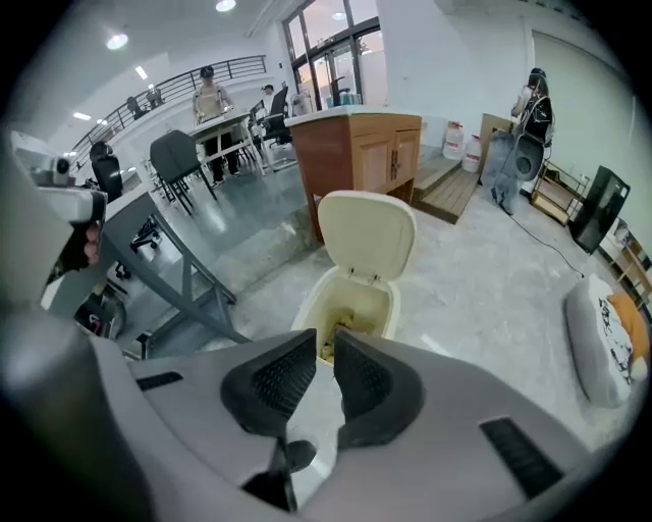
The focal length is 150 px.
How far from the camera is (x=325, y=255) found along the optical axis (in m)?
1.04

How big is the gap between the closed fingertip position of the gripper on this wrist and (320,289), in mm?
294

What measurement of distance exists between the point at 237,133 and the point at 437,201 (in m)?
2.67

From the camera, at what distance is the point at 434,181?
1191mm

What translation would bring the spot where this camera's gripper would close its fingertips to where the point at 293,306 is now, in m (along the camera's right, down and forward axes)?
(-0.174, 0.214, 0.725)

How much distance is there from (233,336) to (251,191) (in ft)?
4.34

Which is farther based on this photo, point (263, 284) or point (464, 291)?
point (263, 284)

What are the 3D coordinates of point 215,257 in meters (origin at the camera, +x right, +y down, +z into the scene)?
(-0.605, -0.006, 0.738)

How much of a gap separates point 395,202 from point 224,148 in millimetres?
2251

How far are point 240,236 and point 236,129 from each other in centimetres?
192.5

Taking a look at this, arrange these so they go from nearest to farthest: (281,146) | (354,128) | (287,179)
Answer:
(354,128), (287,179), (281,146)

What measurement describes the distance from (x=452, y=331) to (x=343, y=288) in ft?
2.06

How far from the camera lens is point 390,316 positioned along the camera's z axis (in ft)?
1.04

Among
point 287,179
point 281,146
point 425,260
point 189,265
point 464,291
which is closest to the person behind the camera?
point 189,265

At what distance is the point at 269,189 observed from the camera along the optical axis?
1.30 metres

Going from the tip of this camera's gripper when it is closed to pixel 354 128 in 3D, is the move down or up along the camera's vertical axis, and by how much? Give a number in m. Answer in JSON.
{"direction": "up", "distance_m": 0.465}

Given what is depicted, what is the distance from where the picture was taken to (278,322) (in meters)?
0.78

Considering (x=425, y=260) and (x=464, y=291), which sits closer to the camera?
(x=464, y=291)

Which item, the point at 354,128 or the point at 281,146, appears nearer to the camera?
the point at 354,128

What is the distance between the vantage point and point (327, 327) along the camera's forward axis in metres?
0.58

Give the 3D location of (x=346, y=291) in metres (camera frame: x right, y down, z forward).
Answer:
(0.063, 0.100, 0.466)

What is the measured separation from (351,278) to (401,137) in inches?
27.22

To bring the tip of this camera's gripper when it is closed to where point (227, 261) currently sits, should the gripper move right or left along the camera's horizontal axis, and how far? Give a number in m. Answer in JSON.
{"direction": "left", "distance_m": 0.544}

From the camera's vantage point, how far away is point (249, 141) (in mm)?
1442

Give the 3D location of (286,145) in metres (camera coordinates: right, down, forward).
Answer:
(-1.045, -2.996, 3.486)

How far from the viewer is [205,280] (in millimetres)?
724

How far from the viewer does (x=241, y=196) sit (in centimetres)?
131.5
